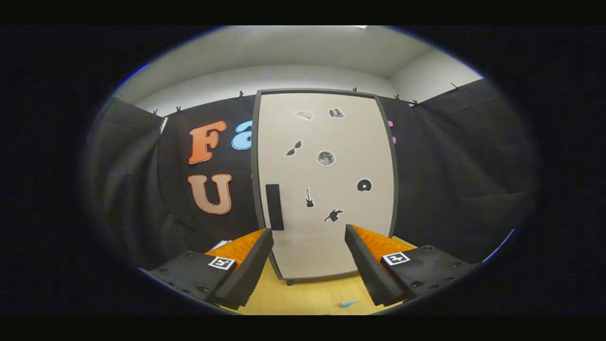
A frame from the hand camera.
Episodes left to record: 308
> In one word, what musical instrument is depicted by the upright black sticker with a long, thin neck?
Guitar
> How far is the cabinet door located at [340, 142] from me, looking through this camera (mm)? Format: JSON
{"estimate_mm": 412}
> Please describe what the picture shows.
A two-fingered gripper faces a pale, dark-framed door decorated with several stickers, with black curtains and large colourful letters behind it.
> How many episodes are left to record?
There are 308 episodes left to record.
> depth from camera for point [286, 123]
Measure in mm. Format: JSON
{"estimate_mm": 398}
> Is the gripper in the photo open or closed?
It is open.
